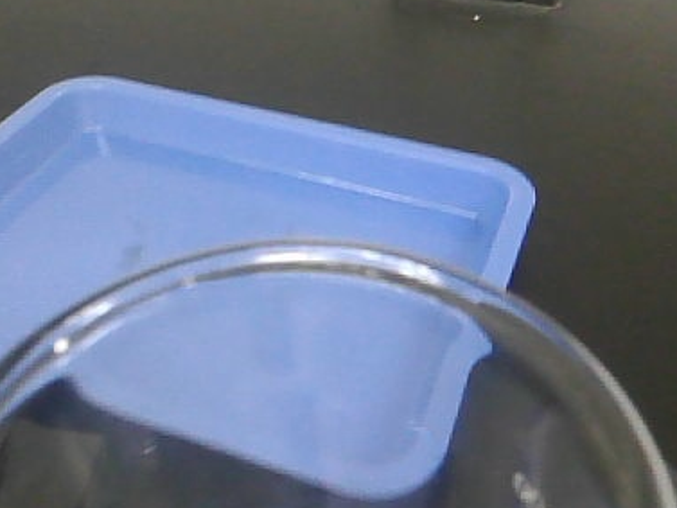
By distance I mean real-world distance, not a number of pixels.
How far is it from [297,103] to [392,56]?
107mm

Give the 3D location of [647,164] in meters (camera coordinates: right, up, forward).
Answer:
(0.207, 0.061, 0.607)

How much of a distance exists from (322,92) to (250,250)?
1.861 ft

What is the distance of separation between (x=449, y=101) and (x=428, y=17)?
0.145 m

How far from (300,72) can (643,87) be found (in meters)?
0.263

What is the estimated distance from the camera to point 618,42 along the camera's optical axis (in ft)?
2.457

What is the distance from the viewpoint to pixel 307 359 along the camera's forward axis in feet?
0.405

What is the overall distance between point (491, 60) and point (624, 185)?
18.4 centimetres

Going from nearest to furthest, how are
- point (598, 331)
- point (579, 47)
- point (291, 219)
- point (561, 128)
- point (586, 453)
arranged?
point (586, 453)
point (598, 331)
point (291, 219)
point (561, 128)
point (579, 47)

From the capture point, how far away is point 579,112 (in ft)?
2.160

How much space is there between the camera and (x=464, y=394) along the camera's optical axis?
113mm

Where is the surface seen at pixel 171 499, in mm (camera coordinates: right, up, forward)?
(-22, -32, 114)

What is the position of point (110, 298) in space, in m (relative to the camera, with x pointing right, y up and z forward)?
(-0.028, -0.006, 0.109)

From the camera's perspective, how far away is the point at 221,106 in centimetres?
58.2

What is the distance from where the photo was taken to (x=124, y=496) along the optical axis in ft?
0.360

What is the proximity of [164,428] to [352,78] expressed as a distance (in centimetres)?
59.4

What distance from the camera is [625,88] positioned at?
2.253 feet

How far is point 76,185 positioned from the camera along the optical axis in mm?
563

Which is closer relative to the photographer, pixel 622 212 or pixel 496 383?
pixel 496 383

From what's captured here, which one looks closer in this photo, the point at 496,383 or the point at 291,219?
the point at 496,383

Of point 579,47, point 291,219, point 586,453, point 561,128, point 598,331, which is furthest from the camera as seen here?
point 579,47

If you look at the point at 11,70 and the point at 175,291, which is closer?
the point at 175,291

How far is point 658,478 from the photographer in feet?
0.296
